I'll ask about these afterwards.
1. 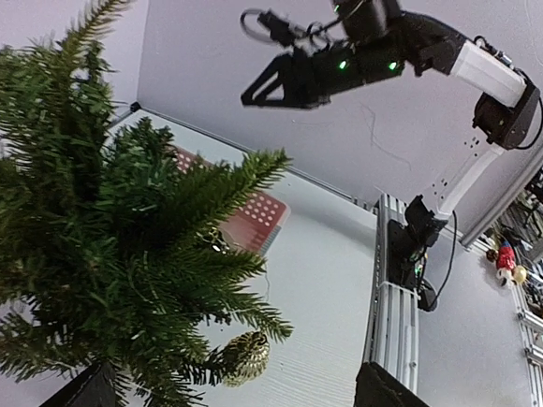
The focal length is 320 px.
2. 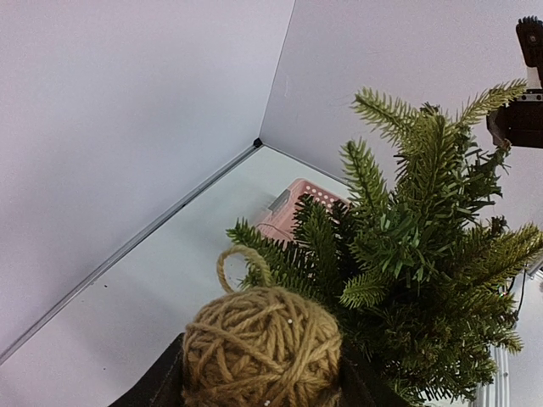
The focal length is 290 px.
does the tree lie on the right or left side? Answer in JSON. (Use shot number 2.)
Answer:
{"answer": "right"}
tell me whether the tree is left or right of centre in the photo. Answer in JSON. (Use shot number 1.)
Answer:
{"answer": "left"}
